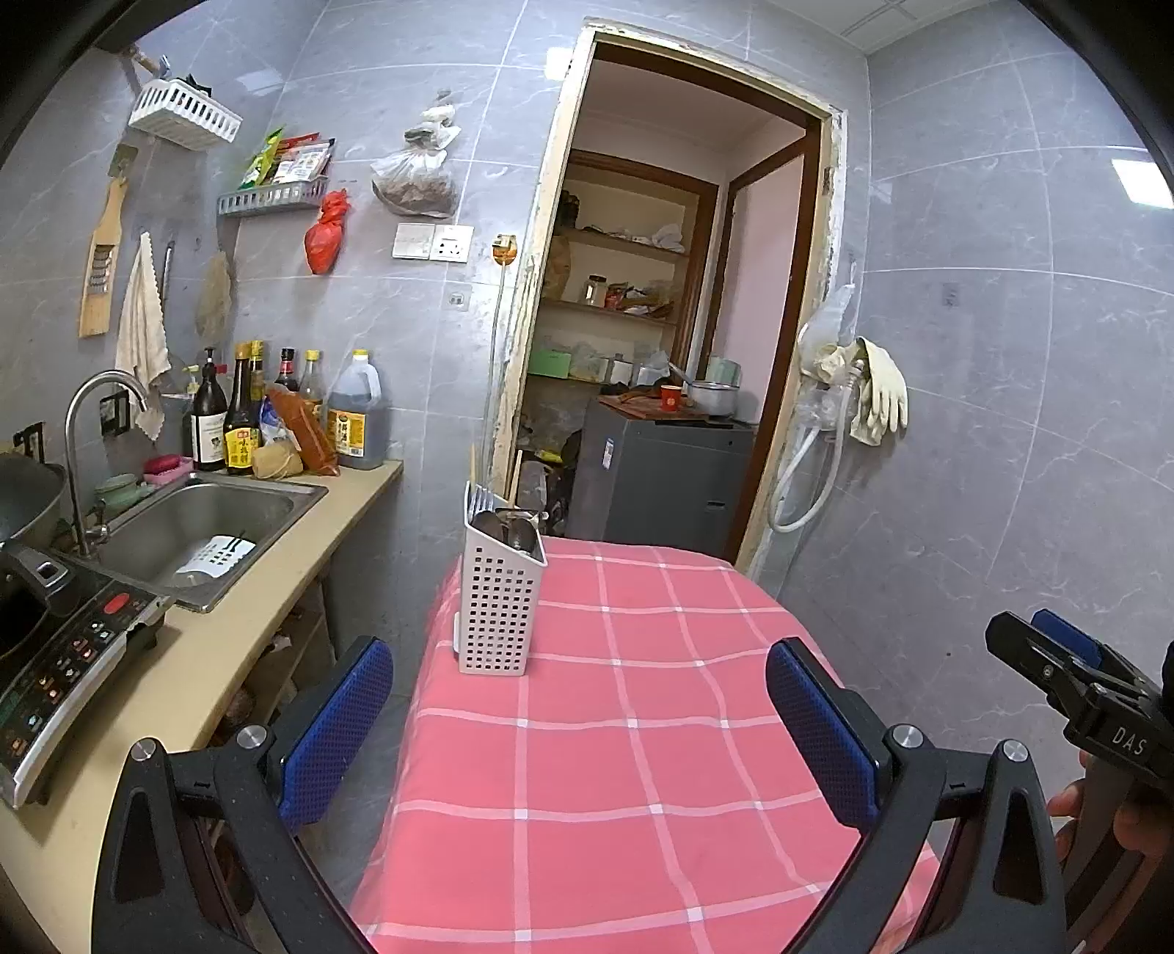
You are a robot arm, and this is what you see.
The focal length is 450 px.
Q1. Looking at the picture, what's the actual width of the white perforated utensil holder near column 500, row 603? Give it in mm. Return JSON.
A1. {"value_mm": 71}

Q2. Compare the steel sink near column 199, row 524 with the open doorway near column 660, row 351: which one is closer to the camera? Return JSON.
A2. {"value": "steel sink"}

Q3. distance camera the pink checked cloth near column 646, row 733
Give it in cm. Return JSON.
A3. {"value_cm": 38.3}

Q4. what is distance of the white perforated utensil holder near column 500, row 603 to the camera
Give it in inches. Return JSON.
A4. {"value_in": 15.9}

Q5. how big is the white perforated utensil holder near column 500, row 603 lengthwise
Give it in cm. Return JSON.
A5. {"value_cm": 17.6}

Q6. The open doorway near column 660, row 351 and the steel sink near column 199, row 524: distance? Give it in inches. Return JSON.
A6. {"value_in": 79.3}

